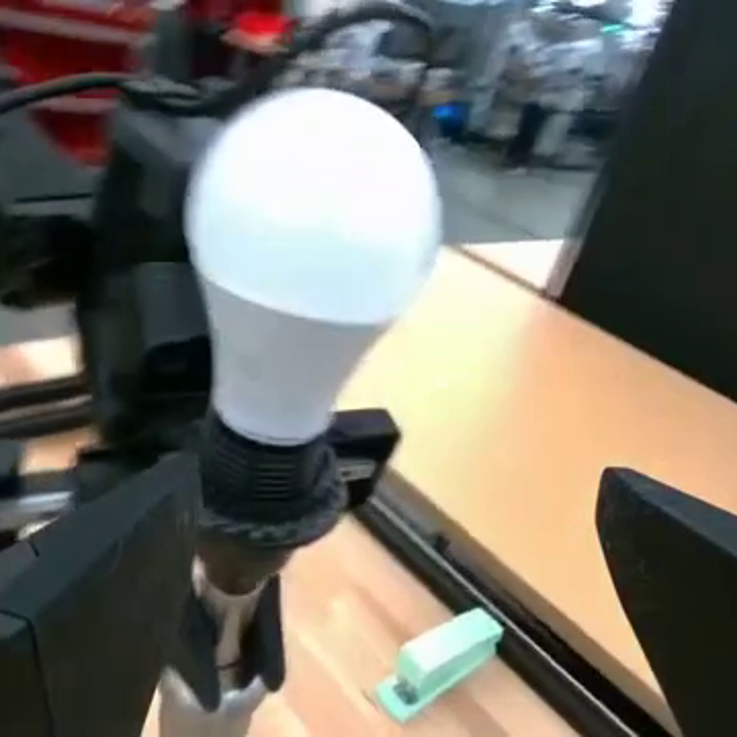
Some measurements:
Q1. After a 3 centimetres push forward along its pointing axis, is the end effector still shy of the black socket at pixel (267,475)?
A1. yes

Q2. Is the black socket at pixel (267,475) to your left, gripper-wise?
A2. yes

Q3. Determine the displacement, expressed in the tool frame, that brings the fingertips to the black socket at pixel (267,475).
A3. 3.1 centimetres to the left, 3.4 centimetres down, 6.3 centimetres forward

